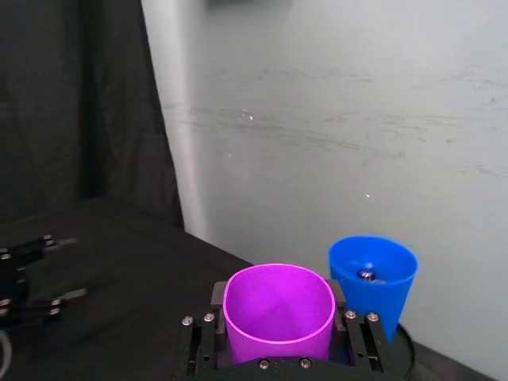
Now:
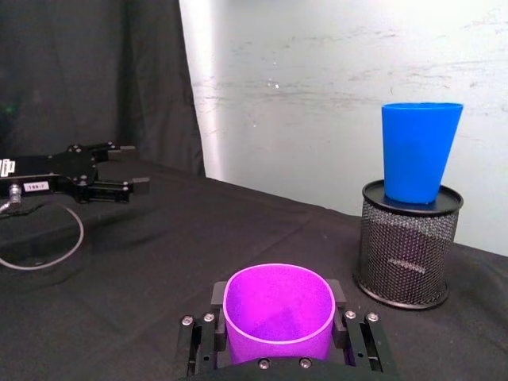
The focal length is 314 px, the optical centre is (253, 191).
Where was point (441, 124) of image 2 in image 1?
[389, 298]
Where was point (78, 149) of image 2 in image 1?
[7, 255]
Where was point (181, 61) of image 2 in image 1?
[150, 88]
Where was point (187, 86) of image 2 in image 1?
[158, 112]
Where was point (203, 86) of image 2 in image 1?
[176, 109]
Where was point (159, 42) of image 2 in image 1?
[125, 69]
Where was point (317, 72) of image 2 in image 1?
[291, 109]
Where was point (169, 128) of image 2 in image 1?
[140, 158]
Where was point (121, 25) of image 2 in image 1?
[80, 56]
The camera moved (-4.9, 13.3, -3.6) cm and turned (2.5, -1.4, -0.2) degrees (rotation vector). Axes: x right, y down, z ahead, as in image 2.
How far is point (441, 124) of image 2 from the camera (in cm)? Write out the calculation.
In image 1: (389, 298)
Lens distortion: small
Without the rotation = (389, 298) rotated by (-2.5, 1.4, 0.2) degrees = (400, 315)
Disparity in y = 315 − 124 = 191 px
Pixels from centre = 315 − 191 = 124 px
Depth = (focal length × move down − pixels from centre × move ahead) ÷ disparity = (314 × 13.3 − 124 × (-3.6)) ÷ 191 = (4176.2 − (-446.4)) ÷ 191 = 4622.6 ÷ 191 = 24.2 cm
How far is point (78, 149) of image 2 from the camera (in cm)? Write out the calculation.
In image 1: (7, 255)
Lens distortion: small
Without the rotation = (7, 255) rotated by (-2.5, 1.4, 0.2) degrees = (17, 267)
Disparity in y = 267 − 149 = 118 px
Pixels from centre = 267 − 191 = 76 px
Depth = (focal length × move down − pixels from centre × move ahead) ÷ disparity = (314 × 13.3 − 76 × (-3.6)) ÷ 118 = (4176.2 − (-273.6)) ÷ 118 = 4449.8 ÷ 118 = 37.7 cm
